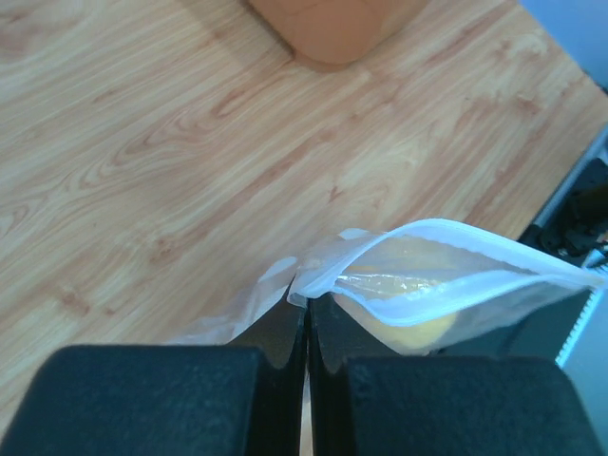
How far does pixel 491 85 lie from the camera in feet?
1.797

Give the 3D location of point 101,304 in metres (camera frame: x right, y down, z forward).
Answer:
(-0.192, 0.068, 0.337)

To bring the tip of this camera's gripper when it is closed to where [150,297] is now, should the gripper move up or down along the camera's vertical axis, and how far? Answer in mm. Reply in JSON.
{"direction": "down", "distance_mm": 43}

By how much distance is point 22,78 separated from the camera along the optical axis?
1.223 feet

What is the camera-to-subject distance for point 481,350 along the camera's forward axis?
1.381ft

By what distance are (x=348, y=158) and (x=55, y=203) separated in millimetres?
311

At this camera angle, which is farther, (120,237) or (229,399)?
(120,237)

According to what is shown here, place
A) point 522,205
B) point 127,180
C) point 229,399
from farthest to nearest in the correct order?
point 522,205, point 127,180, point 229,399

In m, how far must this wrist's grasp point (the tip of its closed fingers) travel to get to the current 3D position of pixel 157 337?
0.252

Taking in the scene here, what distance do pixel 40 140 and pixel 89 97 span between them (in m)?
0.066

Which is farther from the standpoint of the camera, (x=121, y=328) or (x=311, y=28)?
(x=311, y=28)

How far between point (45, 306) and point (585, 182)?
68.2 centimetres

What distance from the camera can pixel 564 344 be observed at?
1.483 ft

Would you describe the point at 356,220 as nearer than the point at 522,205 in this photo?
Yes

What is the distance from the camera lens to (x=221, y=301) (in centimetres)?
36.6

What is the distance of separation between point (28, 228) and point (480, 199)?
50.7 centimetres

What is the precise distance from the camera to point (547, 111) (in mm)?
565

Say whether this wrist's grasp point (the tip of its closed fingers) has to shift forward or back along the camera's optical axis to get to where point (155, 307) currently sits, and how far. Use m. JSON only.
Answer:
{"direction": "forward", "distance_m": 0.200}

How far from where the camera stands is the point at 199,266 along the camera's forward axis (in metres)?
0.369

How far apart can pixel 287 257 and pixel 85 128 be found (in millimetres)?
246

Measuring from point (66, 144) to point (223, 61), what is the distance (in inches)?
7.74

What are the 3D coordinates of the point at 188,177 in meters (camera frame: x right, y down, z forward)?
(-0.128, -0.057, 0.390)

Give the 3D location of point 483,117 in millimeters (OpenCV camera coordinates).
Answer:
(247, -162, 525)

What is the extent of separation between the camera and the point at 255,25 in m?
0.464

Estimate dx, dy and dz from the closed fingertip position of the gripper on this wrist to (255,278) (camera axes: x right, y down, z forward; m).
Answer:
(-0.055, 0.029, 0.231)

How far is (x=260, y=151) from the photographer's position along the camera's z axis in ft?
1.377

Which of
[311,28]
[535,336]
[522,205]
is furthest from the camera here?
[522,205]
